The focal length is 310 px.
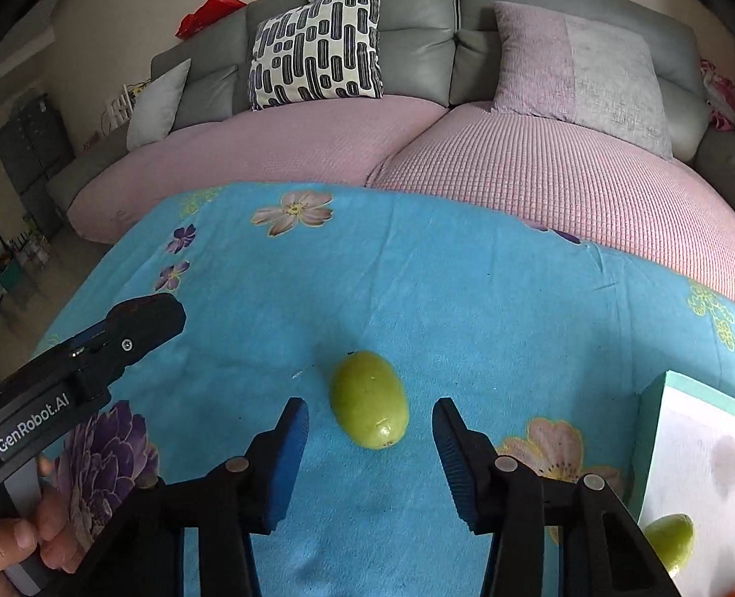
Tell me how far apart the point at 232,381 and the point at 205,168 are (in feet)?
1.612

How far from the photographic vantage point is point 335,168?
41.5 centimetres

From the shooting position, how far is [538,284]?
20.3cm

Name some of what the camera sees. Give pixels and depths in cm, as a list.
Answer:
- green fruit (369, 399): 13.7 cm
- blue flowered tabletop (471, 292): 20.6 cm

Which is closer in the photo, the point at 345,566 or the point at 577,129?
the point at 345,566

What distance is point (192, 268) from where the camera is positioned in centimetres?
26.9

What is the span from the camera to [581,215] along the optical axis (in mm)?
265

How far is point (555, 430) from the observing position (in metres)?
0.137

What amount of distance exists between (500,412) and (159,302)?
0.183 metres

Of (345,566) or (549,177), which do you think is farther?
(549,177)

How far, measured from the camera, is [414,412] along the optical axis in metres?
0.158

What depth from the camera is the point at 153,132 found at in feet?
3.084

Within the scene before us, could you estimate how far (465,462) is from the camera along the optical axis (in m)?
0.069

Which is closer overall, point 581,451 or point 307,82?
point 581,451

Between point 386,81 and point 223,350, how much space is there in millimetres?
793

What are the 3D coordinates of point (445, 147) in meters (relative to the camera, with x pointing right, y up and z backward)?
(0.106, 0.210, -0.384)

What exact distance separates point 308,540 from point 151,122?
1477 millimetres

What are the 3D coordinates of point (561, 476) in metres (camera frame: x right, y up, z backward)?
(0.103, -0.091, -0.120)
